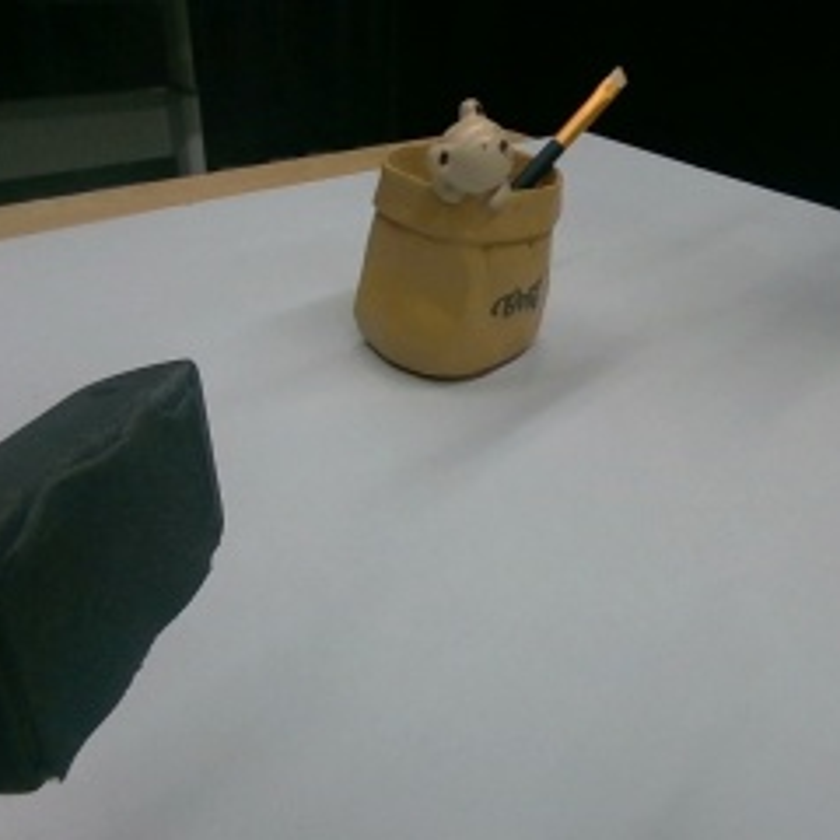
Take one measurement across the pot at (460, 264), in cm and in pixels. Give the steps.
Actual size ≈ 7.5 cm
Edges: (364, 249), (546, 283)
Size in pixels = √((546 − 364)² + (283 − 249)²) = 185 px
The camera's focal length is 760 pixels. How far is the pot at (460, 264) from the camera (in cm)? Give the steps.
Depth = focal length × actual size ÷ size in pixels = 760 × 7.5 ÷ 185 = 30.8 cm
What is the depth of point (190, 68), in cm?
172.8
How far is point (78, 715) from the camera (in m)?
0.062
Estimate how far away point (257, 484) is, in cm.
24.7
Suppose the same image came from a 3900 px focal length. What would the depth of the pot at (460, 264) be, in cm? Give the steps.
Depth = focal length × actual size ÷ size in pixels = 3900 × 7.5 ÷ 185 = 158.1 cm
